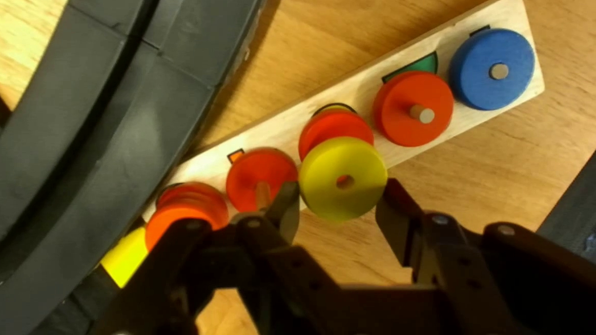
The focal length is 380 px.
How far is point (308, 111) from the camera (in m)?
0.18
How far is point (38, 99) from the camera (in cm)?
14.8
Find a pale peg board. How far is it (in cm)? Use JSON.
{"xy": [273, 131], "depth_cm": 18.8}
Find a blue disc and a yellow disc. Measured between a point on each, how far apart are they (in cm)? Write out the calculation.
Blue disc: at (496, 46), depth ~ 16.1 cm
Yellow disc: at (342, 169), depth ~ 14.9 cm
Offset in the image plane ~ 8.6 cm
Depth offset = 16.1 - 14.9 = 1.2 cm
Total distance = sqrt(offset in the image plane**2 + depth offset**2) = sqrt(8.6**2 + 1.2**2) = 8.7 cm
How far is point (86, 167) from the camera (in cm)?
17.4
